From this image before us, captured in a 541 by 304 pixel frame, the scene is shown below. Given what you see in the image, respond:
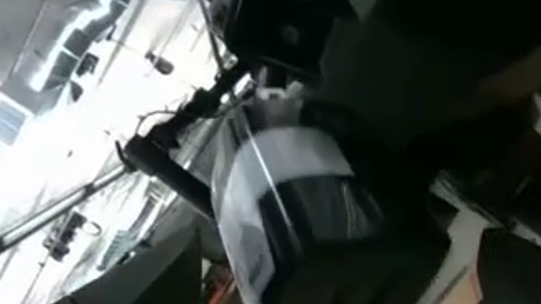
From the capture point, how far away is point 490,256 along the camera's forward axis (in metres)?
0.100

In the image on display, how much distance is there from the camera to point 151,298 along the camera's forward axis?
0.078 m

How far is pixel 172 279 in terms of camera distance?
0.086 metres

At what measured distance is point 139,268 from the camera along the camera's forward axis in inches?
3.29

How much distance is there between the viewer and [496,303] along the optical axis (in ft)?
0.313
